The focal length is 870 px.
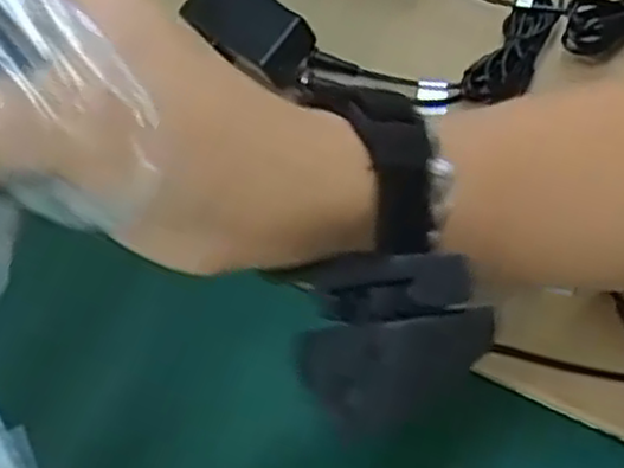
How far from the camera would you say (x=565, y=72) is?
0.484m

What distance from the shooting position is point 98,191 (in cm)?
21.4

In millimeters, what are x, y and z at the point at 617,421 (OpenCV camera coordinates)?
(130, 79, 361)

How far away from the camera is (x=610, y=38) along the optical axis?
1.572 ft

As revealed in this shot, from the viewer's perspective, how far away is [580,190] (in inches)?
12.67

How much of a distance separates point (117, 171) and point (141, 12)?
4.3 cm

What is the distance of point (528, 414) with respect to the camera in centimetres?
36.8

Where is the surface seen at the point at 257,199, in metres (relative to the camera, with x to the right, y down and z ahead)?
(-0.013, -0.009, 0.230)

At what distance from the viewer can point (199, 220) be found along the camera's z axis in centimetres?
22.7

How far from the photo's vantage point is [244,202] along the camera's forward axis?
0.229 meters

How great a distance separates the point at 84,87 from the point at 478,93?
0.301 metres

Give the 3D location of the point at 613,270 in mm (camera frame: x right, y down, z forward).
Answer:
(121, 14, 337)

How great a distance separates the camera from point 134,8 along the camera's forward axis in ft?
0.726

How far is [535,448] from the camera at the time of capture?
0.359m
